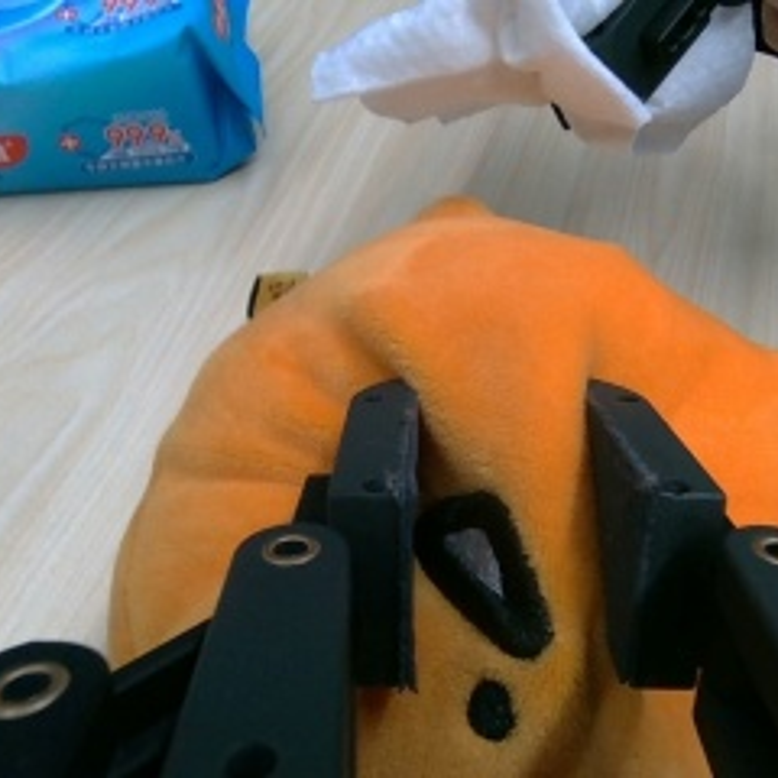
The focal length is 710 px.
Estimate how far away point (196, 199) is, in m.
0.27
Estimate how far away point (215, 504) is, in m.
0.10
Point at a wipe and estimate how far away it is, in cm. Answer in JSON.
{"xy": [452, 56], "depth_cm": 14.4}
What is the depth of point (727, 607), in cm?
6.9
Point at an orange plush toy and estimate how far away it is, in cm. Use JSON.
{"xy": [520, 708], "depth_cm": 8.6}
